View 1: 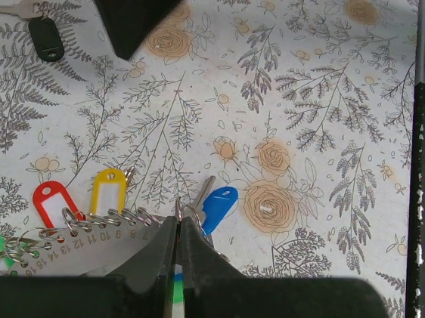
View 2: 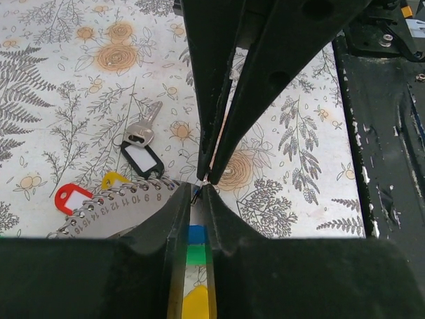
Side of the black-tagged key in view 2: left.
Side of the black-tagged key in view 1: left.
